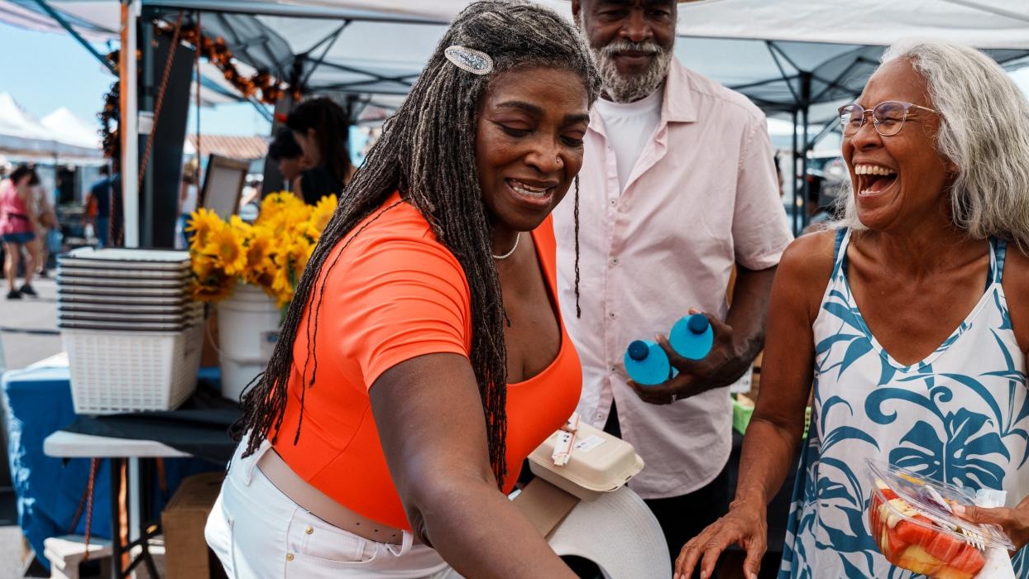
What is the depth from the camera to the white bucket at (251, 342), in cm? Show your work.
Edges: (233, 288), (240, 401)
True size across the line of sight ≈ 36.4 cm
Size in pixels = √((240 - 233)² + (401 - 288)²) = 113 px
Focal length ≈ 960 px
Depth = focal length × true size / size in pixels = 960 × 36.4 / 113 = 309.2 cm
